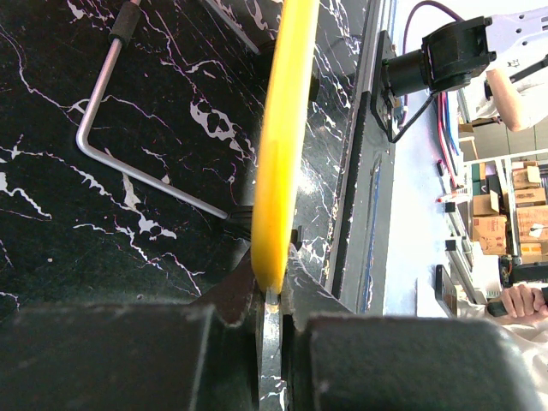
(1) Tell me the distance from the viewpoint to pixel (x=241, y=54). (Unit: millimetres)
Solution: about 276 mm
(2) Tell me the distance from the viewpoint to pixel (x=112, y=69). (Unit: millimetres)
Solution: about 184 mm
(3) How far away from the viewer does pixel (x=217, y=108) sit in millimetres?
Solution: about 247 mm
(4) Less than 2000 mm between the lens and pixel (x=460, y=102)? Write 1 for yes and 0 for no.
Solution: 1
(5) Which one's further back, pixel (x=238, y=66) or pixel (x=94, y=90)?
Solution: pixel (x=238, y=66)
(6) Report the point-to-point distance between pixel (x=112, y=69) and pixel (x=94, y=90). (Unit: millimetres)
Solution: about 18 mm
